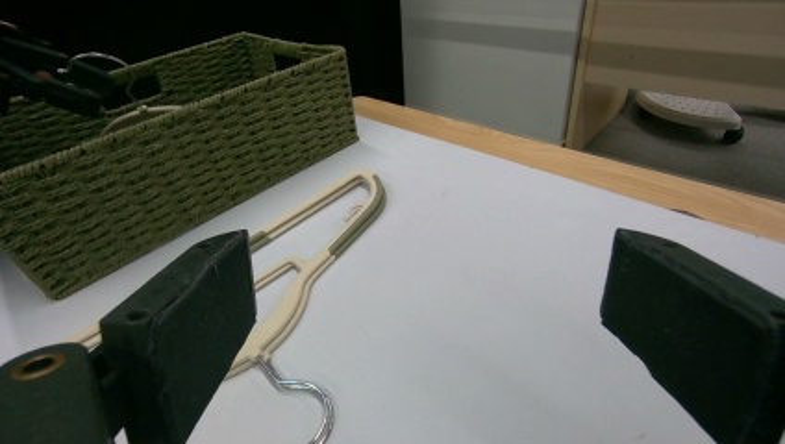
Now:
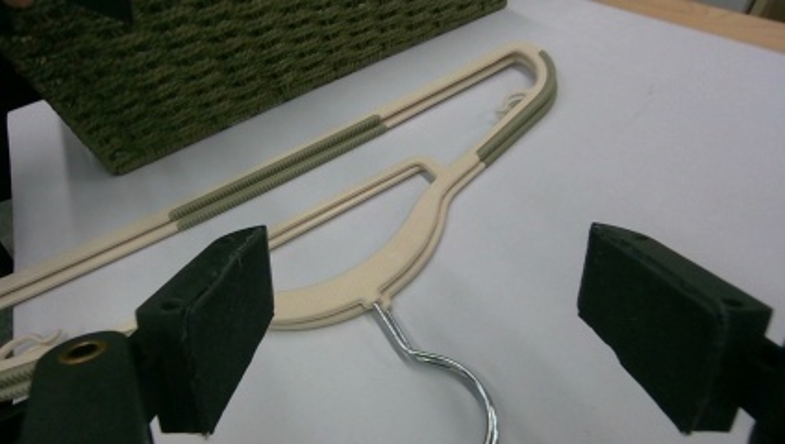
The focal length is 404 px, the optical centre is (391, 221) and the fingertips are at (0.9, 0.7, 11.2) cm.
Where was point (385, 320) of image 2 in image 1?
[266, 368]
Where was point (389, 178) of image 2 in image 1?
[271, 274]
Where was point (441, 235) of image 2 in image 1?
[304, 308]
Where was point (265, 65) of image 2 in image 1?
[177, 204]
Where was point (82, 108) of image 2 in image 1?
[24, 245]
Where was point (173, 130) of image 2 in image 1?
[104, 259]
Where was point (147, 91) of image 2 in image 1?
[84, 233]
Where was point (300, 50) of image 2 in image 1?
[204, 190]
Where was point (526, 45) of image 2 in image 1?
[365, 170]
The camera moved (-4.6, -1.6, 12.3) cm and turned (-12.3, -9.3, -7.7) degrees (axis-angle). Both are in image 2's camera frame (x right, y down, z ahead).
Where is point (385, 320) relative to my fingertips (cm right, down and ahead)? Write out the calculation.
Match in image 1: (266, 368)
Lens distortion: small
With the camera's turn undone = (266, 368) rotated by (12.3, 9.3, 7.7) degrees = (328, 260)
Shift in y = 260 − 320 = -60 px
Pixels from centre = 260 − 221 = 39 px
Depth = (focal length × move down − pixels from centre × move ahead) / shift = (404 × (-1.6) − 39 × 12.3) / (-60) = (-646.4 − 479.7) / (-60) = -1126.1 / (-60) = 18.8 cm
Right of the camera = (x − centre x) × depth / focal length = (385 − 391) × 18.8 / 404 = -0.3 cm
Down from the camera = (y − centre y) × depth / focal length = (320 − 221) × 18.8 / 404 = 4.6 cm
Offset = (right, down, depth) − fingertips = (-0.3, 4.6, 18.8) − (0.9, 0.7, 11.2) = (-1.2, 3.9, 7.6) cm
Between the fingers? no
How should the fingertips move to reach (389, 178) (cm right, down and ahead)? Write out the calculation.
Match in image 1: (271, 274)
Lens distortion: small
With the camera's turn undone = (271, 274) rotated by (12.3, 9.3, 7.7) degrees = (340, 175)
Shift in x = 340 − 389 = -49 px
Pixels from centre = 340 − 391 = -51 px
Depth = (focal length × move right − pixels from centre × move ahead) / shift = (404 × (-4.6) − (-51) × 12.3) / (-49) = (-1858.4 − (-627.3)) / (-49) = -1231.1 / (-49) = 25.1 cm
Right of the camera = (x − centre x) × depth / focal length = (389 − 391) × 25.1 / 404 = -0.1 cm
Down from the camera = (y − centre y) × depth / focal length = (178 − 221) × 25.1 / 404 = -2.7 cm
Offset = (right, down, depth) − fingertips = (-0.1, -2.7, 25.1) − (0.9, 0.7, 11.2) = (-1.0, -3.4, 13.9) cm
Between the fingers? no
